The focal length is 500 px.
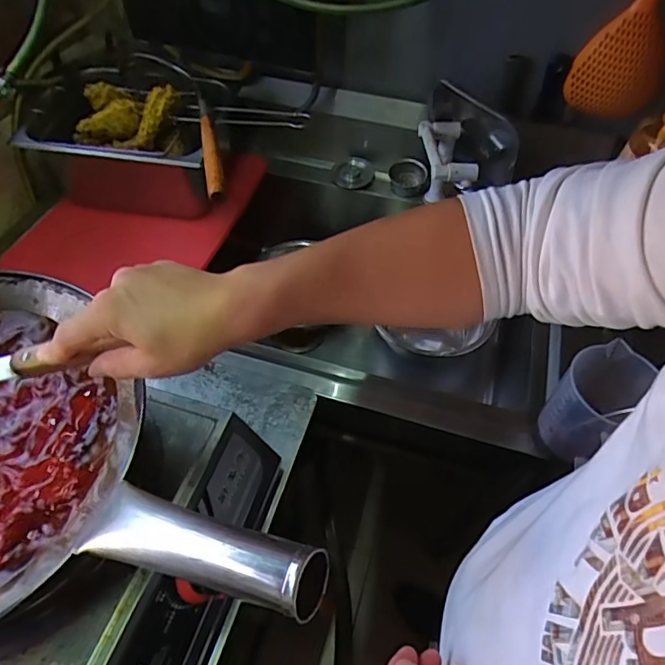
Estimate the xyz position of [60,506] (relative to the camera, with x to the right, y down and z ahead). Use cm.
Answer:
(-22.5, 14.3, 41.5)

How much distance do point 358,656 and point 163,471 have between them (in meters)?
0.945

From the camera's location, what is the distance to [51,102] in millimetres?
874

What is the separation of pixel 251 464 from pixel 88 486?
0.184 m

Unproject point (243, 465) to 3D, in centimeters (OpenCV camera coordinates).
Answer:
(-9.9, 14.8, 55.8)

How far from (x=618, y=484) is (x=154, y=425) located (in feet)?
1.397

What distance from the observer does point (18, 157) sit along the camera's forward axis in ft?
3.000

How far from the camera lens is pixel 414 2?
68.6 centimetres

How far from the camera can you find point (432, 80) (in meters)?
0.908

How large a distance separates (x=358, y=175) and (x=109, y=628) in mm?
857

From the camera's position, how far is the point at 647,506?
0.237 metres

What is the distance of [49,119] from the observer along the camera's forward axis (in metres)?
0.882

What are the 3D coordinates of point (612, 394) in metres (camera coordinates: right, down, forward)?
(0.356, 0.079, 0.638)

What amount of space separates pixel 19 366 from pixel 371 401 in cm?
44.5

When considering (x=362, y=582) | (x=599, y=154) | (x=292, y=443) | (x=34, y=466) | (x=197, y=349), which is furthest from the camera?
(x=362, y=582)

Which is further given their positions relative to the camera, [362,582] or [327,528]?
[362,582]

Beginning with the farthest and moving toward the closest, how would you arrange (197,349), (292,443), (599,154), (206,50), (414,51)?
(599,154) → (206,50) → (414,51) → (292,443) → (197,349)

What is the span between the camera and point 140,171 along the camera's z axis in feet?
2.936

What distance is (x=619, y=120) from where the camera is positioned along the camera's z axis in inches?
36.39

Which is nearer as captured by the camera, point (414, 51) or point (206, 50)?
point (414, 51)

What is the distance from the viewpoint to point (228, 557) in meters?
0.301

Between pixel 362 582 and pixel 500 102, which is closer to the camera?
pixel 500 102

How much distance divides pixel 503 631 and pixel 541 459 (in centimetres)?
40.6
